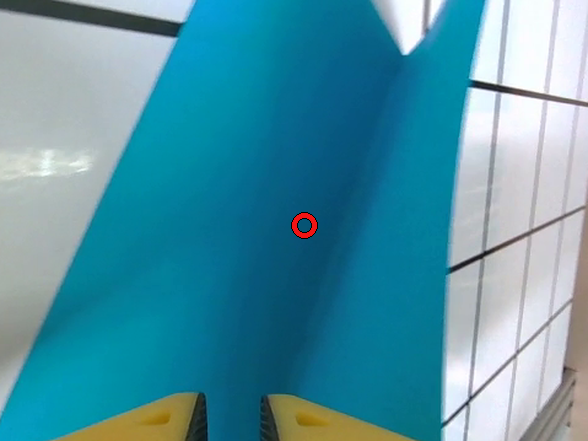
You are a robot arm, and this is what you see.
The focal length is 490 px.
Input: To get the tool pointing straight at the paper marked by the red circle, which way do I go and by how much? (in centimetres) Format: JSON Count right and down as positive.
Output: {"right_cm": 2.4, "down_cm": -0.2}
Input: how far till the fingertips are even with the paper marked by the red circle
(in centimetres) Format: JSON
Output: {"estimate_cm": 8.4}
